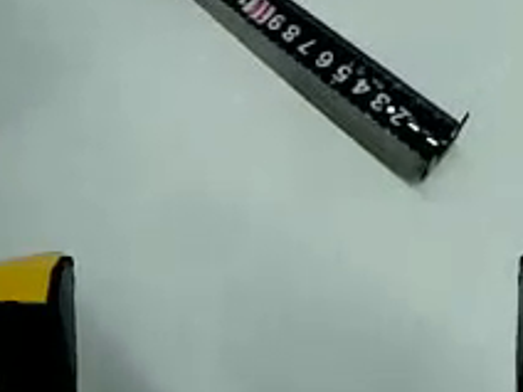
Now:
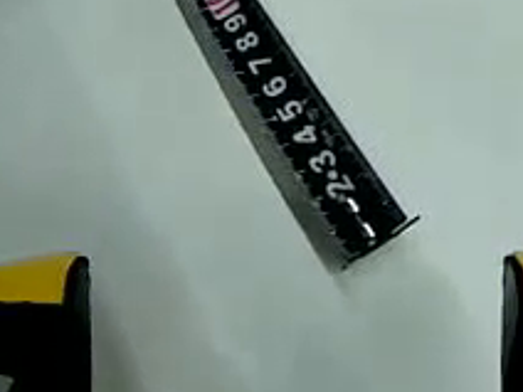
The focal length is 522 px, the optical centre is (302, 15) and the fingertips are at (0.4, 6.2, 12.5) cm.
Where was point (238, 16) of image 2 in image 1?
[277, 16]
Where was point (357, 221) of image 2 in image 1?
[422, 137]
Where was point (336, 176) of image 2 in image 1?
[394, 109]
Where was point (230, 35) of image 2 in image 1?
[276, 32]
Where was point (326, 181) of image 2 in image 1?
[388, 115]
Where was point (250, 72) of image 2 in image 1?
[302, 54]
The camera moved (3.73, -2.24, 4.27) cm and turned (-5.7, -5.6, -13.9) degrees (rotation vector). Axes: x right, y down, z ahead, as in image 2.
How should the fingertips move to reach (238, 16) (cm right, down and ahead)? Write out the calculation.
Match in image 1: (277, 16)
Lens distortion: small
With the camera's turn undone = (277, 16) rotated by (5.7, 5.6, 13.9) degrees = (334, -36)
Parallax in x = 334 - 238 = 96 px
Pixels from centre = 334 - 302 = 32 px
Depth = (focal length * move right - pixels from centre * move ahead) / parallax = (522 * 3.73 - 32 * 4.27) / 96 = (1947.06 - 136.64) / 96 = 1810.42 / 96 = 18.9 cm
Right of the camera = (x - centre x) * depth / focal length = (238 - 302) * 18.9 / 522 = -2.3 cm
Down from the camera = (y - centre y) * depth / focal length = (16 - 15) * 18.9 / 522 = 0.0 cm
From the fingertips = (right, down, depth) - fingertips = (-2.3, 0.0, 18.9) - (0.4, 6.2, 12.5) = (-2.7, -6.2, 6.4) cm
Is that point where the fingertips would close? no
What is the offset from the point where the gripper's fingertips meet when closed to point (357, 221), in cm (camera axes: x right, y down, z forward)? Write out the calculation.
Match in image 1: (422, 137)
Lens distortion: large, but it has little effect on this depth
With the camera's turn undone = (422, 137) rotated by (5.7, 5.6, 13.9) degrees = (446, 117)
Parallax in y = 117 - 221 = -104 px
Pixels from centre = 117 - 15 = 102 px
Depth = (focal length * move down - pixels from centre * move ahead) / parallax = (522 * (-2.24) - 102 * 4.27) / (-104) = (-1169.28 - 435.54) / (-104) = -1604.82 / (-104) = 15.4 cm
Right of the camera ~ 1.7 cm
Down from the camera ~ 6.5 cm
From the fingertips = (right, down, depth) - fingertips = (1.7, 6.5, 15.4) - (0.4, 6.2, 12.5) = (1.3, 0.3, 2.9) cm
Is that point where the fingertips would close? no
